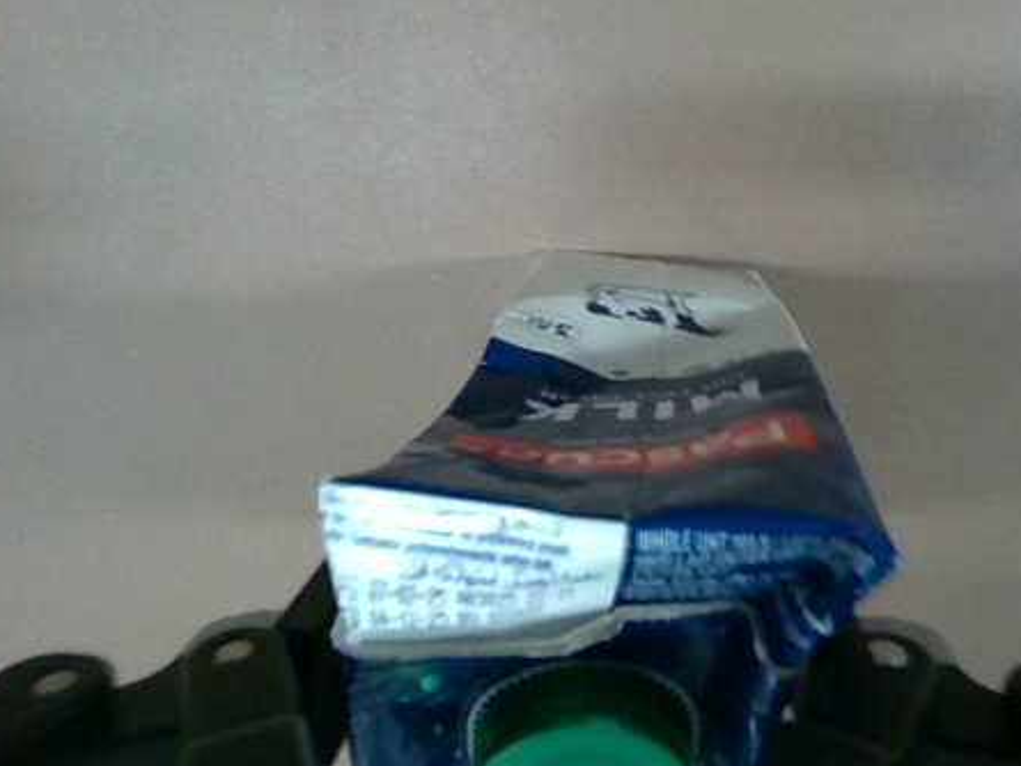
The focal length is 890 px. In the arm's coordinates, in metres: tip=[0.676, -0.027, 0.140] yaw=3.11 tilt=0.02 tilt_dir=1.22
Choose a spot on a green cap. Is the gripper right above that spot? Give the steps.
Green cap: pixel (570, 732)
Spot straight below the gripper: (613, 399)
Gap right in the image ≈ 0.003 m
Gap up in the image ≈ 0.011 m, after correcting for the viewing angle (in raw pixels, the point is below the landing spot)
Image right, in the arm's axes = (cos(yaw), sin(yaw)) = (cos(3.11), sin(3.11)) = (-1.000, 0.032)
Image up, in the arm's axes = (-sin(yaw), cos(yaw)) = (-0.032, -1.000)
Move = gap right × image right + gap up × image up = 0.003 × (-1.000, 0.032) + 0.011 × (-0.032, -1.000) = (-0.003, -0.011) m
New position = tip + move = (0.676, -0.027) + (-0.003, -0.011) = (0.673, -0.038) m
Distance to move = √((-0.003)² + (-0.011)²) = 0.011 m
Lined up (within 0.02 m)? 0.011 < 0.02, so yes
